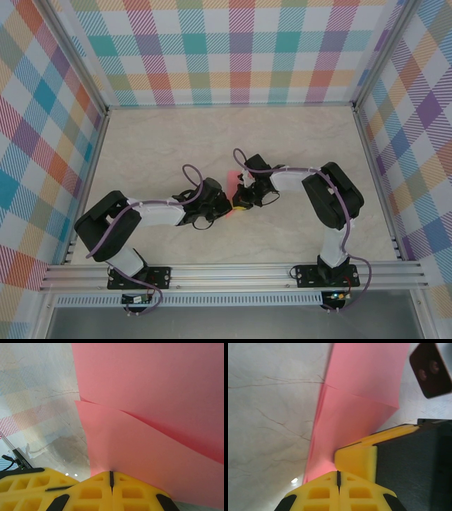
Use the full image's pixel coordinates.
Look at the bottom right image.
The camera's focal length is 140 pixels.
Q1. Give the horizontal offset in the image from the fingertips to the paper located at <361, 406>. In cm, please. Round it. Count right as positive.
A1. 2

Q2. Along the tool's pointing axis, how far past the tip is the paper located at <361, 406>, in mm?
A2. 49

